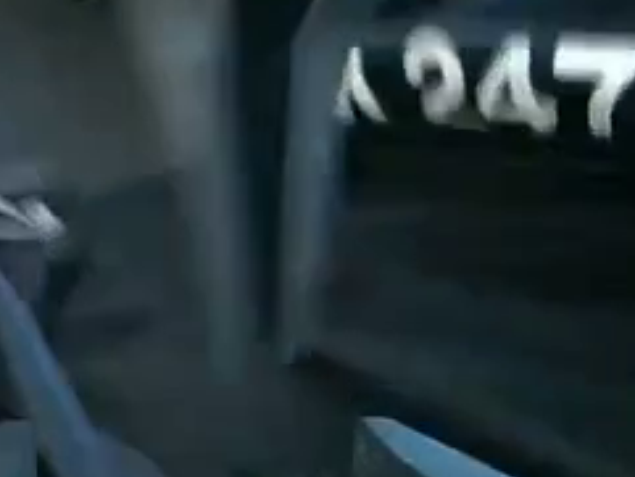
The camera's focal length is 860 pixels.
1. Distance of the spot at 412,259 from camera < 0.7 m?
yes
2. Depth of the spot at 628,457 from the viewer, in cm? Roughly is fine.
roughly 28 cm
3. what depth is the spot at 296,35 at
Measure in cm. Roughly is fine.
roughly 14 cm
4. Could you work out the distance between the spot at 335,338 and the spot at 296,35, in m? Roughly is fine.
roughly 0.18 m
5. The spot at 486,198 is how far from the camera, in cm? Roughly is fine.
roughly 33 cm
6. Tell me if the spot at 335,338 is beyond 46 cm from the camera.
no
